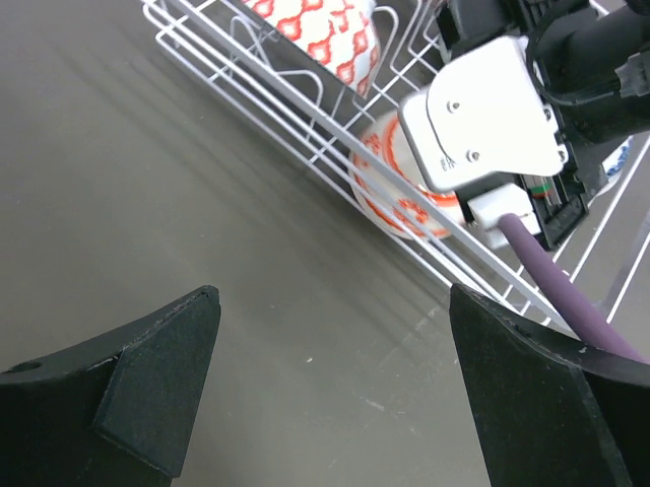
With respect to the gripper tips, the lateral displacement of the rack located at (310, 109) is 1.5 cm to the left.
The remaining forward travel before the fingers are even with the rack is 14.2 cm.
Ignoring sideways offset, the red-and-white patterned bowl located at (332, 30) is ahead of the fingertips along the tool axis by 18.9 cm.
